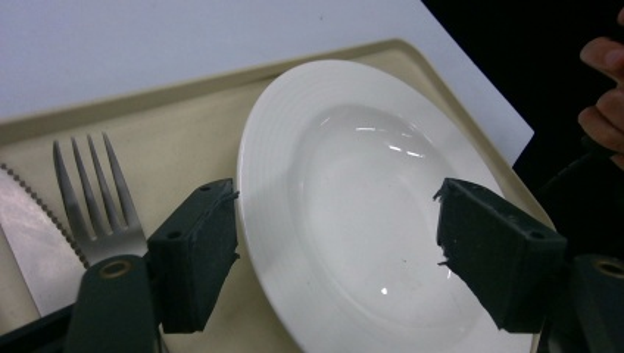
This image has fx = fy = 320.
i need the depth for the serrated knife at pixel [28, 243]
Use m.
0.117
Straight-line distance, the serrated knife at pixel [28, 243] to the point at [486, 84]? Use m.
0.494
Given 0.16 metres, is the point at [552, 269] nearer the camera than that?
yes
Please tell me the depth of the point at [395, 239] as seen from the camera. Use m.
0.206
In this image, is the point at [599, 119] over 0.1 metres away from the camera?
yes
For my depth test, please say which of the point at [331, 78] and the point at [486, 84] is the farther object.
point at [486, 84]
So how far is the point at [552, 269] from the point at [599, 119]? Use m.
0.239
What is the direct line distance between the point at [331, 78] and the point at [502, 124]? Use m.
0.304
